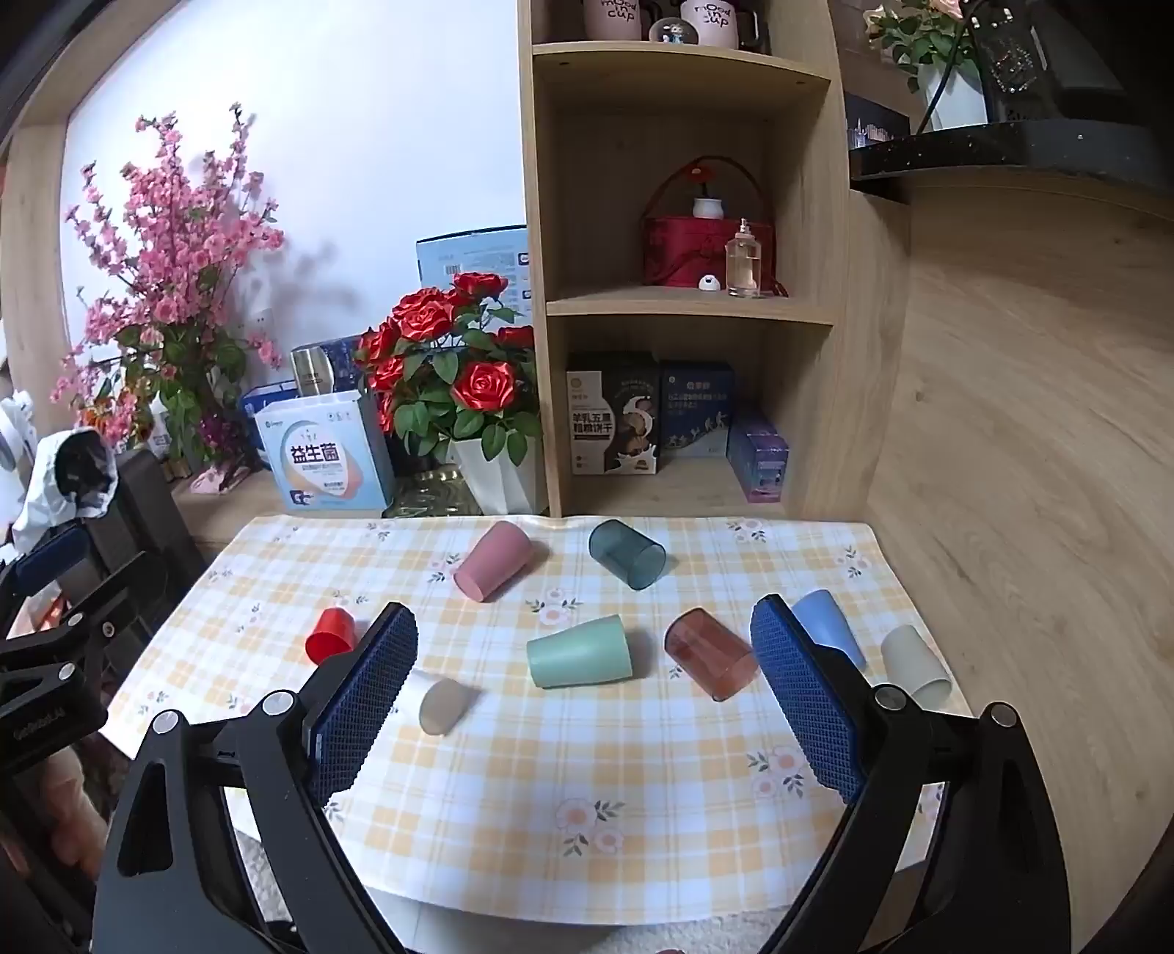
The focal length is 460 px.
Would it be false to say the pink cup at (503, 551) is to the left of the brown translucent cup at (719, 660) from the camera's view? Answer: no
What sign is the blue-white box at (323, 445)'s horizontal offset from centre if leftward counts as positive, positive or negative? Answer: positive
